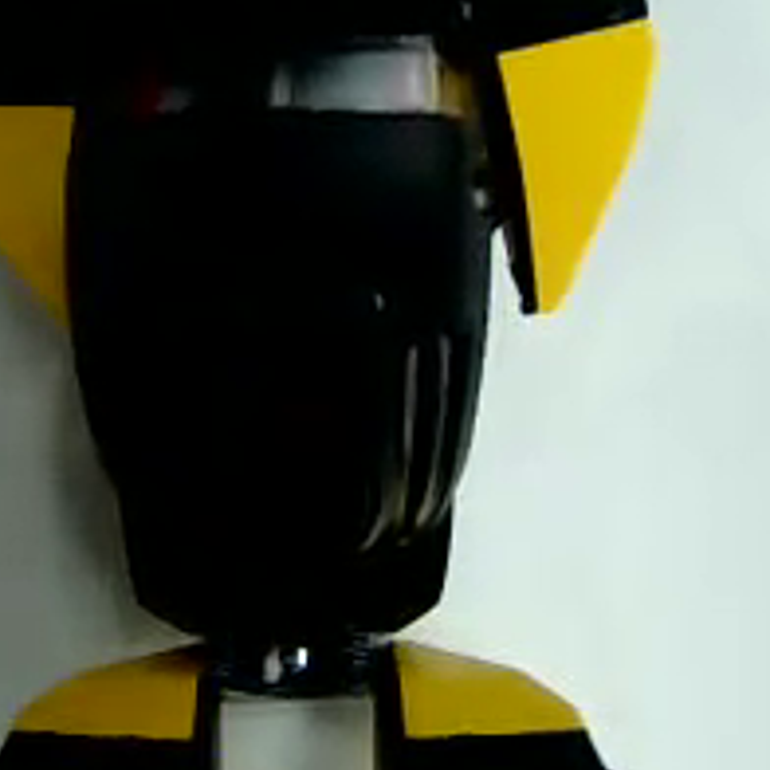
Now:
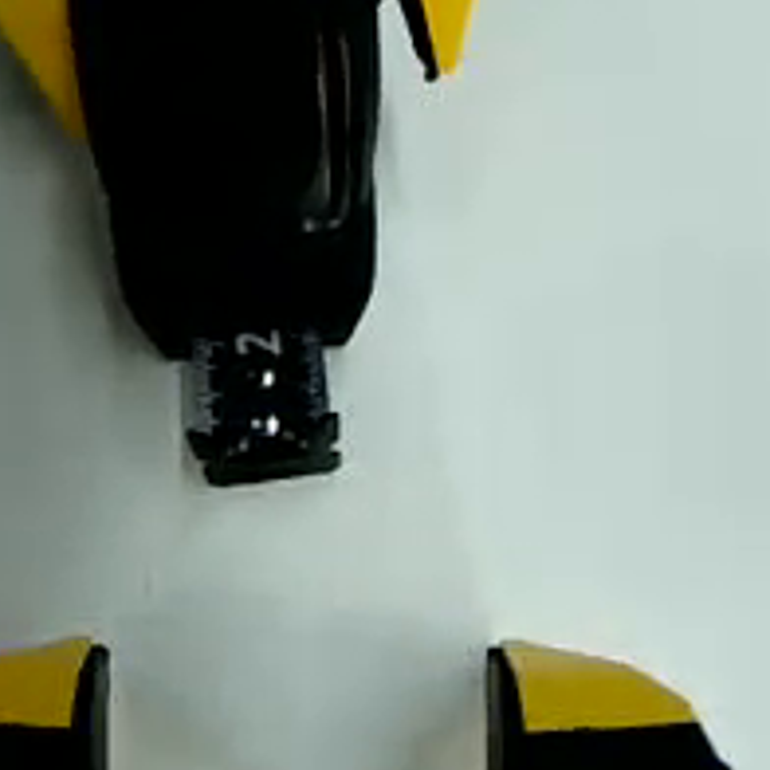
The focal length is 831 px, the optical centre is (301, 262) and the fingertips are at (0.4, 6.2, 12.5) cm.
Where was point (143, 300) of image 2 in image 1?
[154, 596]
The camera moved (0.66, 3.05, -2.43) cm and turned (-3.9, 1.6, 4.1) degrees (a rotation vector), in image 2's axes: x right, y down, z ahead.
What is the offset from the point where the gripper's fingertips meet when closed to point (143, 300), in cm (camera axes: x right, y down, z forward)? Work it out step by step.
Same point in image 1: (154, 596)
Lens distortion: large, but it mostly cancels out here
Without the rotation = (154, 596) rotated by (3.9, -1.6, -4.1) degrees = (156, 544)
Disparity in y = 544 − 300 = 244 px
Pixels from centre = 544 − 262 = 282 px
Depth = (focal length × move down − pixels from centre × move ahead) ÷ disparity = (831 × 3.05 − 282 × (-2.43)) ÷ 244 = (2534.55 − (-685.26)) ÷ 244 = 3219.81 ÷ 244 = 13.2 cm
Right of the camera = (x − centre x) × depth ÷ focal length = (143 − 301) × 13.2 ÷ 831 = -2.5 cm
Down from the camera = (y − centre y) × depth ÷ focal length = (300 − 262) × 13.2 ÷ 831 = 0.6 cm
Offset = (right, down, depth) − fingertips = (-2.5, 0.6, 13.2) − (0.4, 6.2, 12.5) = (-2.9, -5.6, 0.7) cm
Would closing now pinch that exact spot? no
